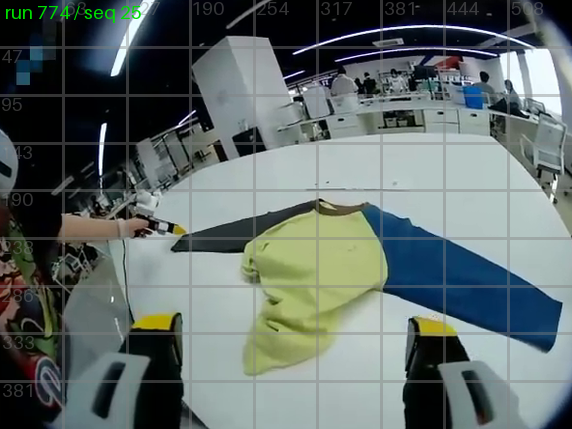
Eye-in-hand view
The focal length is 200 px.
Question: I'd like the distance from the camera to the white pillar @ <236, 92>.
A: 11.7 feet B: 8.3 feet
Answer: B

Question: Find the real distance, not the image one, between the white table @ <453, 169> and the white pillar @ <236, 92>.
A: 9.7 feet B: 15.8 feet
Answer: A

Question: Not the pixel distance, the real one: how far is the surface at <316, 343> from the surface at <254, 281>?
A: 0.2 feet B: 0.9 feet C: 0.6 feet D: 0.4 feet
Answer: C

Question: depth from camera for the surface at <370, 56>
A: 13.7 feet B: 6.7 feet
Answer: A

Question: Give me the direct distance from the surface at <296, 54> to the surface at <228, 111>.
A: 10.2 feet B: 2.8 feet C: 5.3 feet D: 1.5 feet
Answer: A

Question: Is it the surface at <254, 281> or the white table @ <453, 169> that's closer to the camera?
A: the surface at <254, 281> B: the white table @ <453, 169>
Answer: A

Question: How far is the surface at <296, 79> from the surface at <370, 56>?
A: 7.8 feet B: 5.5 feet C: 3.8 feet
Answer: A

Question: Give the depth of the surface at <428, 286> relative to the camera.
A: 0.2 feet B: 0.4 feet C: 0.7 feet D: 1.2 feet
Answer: C

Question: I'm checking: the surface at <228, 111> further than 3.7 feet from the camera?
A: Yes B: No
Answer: A

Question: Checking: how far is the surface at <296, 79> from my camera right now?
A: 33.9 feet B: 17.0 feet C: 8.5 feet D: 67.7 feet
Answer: B

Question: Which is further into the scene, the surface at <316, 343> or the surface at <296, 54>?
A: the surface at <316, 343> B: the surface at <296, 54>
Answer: B

